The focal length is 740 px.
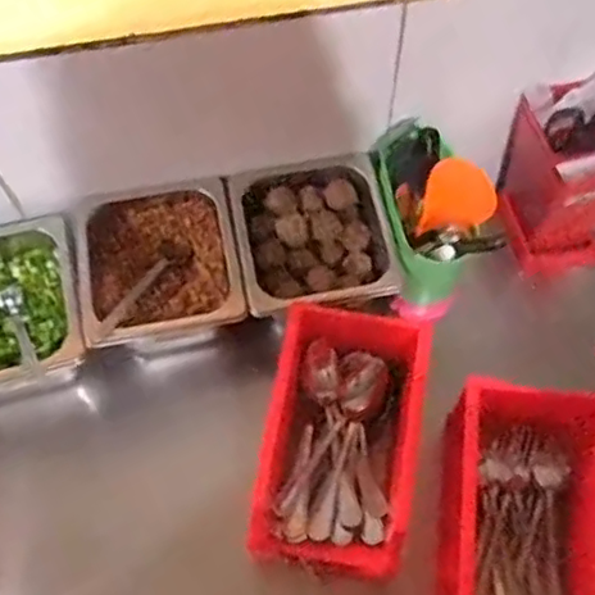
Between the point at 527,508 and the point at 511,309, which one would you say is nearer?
the point at 527,508

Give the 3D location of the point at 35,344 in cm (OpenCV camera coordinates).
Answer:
(-26.6, 4.7, 76.2)

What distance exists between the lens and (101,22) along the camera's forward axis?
3.291 ft

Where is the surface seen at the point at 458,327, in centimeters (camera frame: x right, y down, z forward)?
(23.9, 4.5, 110.1)

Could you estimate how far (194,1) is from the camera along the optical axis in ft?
3.279

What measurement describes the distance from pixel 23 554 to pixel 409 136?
2.063 feet

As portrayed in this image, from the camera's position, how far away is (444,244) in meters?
0.706

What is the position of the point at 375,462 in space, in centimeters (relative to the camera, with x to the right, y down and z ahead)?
(7.6, 16.1, 72.7)

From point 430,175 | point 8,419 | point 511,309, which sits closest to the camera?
point 430,175

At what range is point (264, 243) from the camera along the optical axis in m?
0.809

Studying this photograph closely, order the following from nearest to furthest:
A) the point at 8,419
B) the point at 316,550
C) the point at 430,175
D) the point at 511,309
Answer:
1. the point at 316,550
2. the point at 430,175
3. the point at 8,419
4. the point at 511,309

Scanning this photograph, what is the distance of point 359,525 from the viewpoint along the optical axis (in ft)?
2.320

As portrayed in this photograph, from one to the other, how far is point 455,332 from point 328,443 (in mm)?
428

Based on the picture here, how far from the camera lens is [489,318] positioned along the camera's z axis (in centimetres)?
108.0

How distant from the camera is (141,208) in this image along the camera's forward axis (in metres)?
0.801

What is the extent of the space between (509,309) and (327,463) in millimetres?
453

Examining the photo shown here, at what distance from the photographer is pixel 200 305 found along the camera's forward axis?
2.474ft

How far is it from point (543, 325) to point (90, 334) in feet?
2.077

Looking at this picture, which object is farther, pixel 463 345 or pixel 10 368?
pixel 463 345

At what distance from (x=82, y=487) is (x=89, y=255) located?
0.953 feet

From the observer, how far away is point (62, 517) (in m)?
0.881

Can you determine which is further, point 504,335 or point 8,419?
point 504,335

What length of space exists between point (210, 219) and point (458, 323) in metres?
0.465
